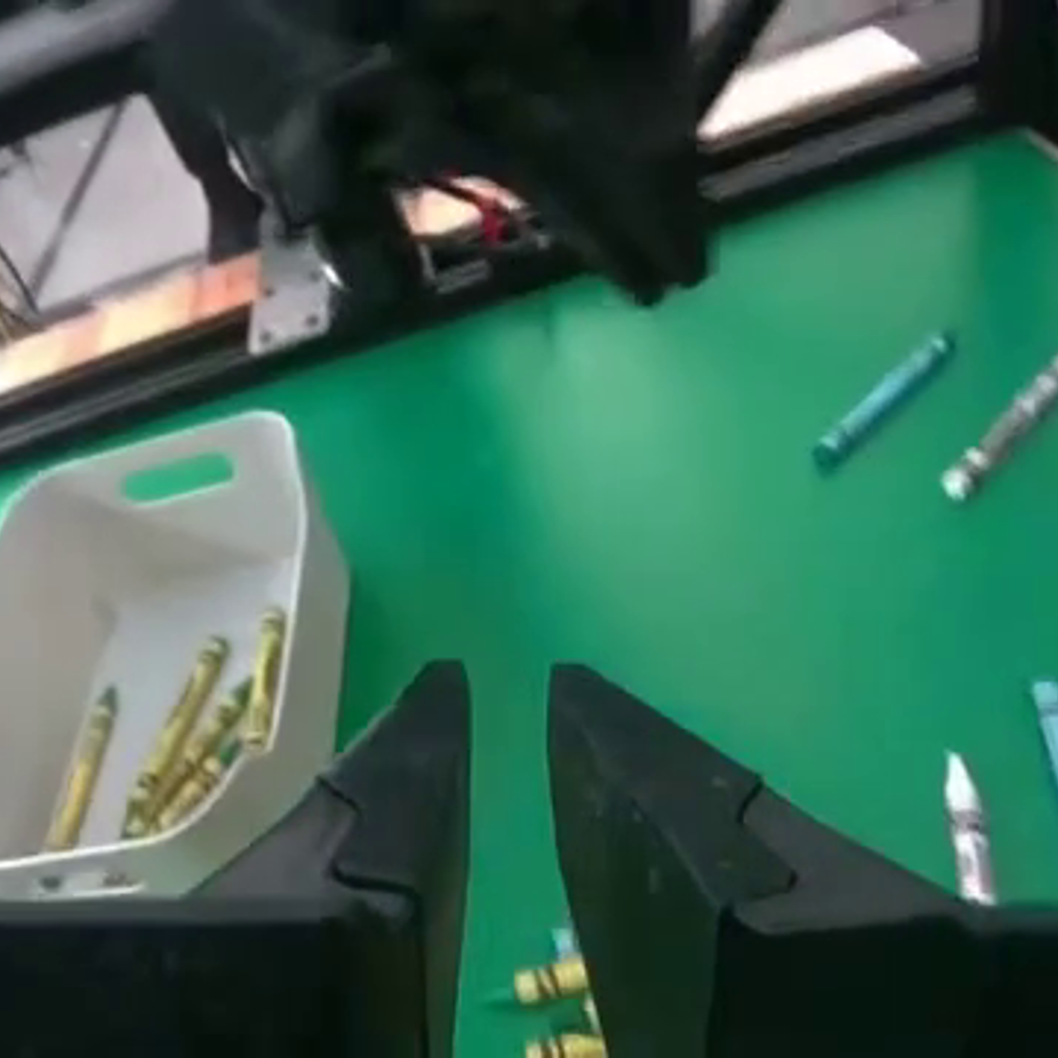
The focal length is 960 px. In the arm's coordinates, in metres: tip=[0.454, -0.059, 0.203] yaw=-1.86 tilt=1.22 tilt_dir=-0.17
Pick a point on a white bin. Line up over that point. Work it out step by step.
White bin: pixel (116, 577)
Where the gripper would land: below the image
Gap right in the image ≈ -0.217 m
Gap up in the image ≈ 0.257 m
Image right, in the arm's axes = (cos(yaw), sin(yaw)) = (cos(-1.86), sin(-1.86)) = (-0.285, -0.958)
Image up, in the arm's axes = (-sin(yaw), cos(yaw)) = (0.958, -0.285)
Move = gap right × image right + gap up × image up = -0.217 × (-0.285, -0.958) + 0.257 × (0.958, -0.285) = (0.308, 0.135) m
Goal = tip + move = (0.454, -0.059) + (0.308, 0.135) = (0.762, 0.076) m
Distance to move = √(0.308² + 0.135²) = 0.336 m
Lined up already (within 0.02 m)? 0.336 ≥ 0.02, so no
